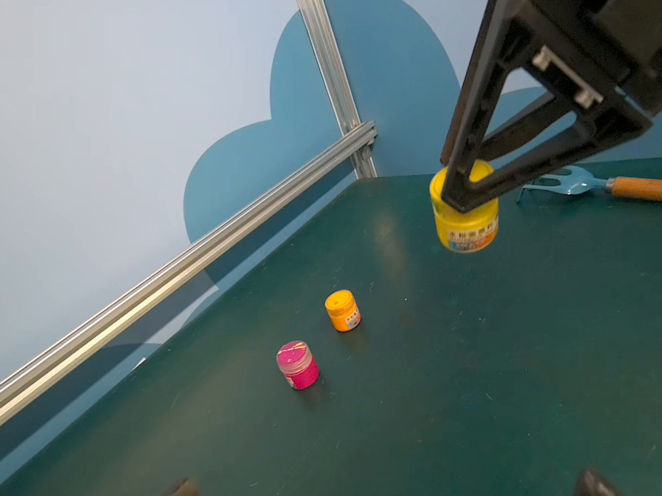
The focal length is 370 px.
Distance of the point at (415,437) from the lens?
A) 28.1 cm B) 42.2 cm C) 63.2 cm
A
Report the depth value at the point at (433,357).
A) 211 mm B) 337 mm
B
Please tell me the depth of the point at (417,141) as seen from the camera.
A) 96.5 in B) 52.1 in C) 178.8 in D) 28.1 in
D
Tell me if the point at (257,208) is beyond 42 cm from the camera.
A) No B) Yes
B
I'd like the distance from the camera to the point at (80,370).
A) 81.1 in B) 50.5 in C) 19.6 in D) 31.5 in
C
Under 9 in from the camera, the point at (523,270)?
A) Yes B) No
B
